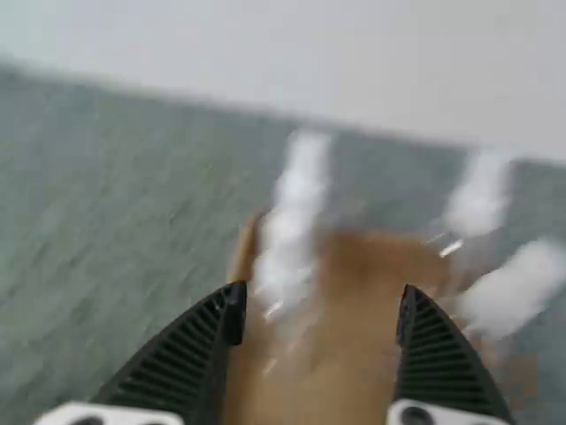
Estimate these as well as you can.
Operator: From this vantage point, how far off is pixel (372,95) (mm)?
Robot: 436mm
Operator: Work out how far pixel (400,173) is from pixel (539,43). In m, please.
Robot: 0.166m
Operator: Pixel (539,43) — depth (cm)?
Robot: 36.0cm
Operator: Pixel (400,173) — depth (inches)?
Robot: 15.9in
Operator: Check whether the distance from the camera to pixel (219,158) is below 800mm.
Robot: Yes
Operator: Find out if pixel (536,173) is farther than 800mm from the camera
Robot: No
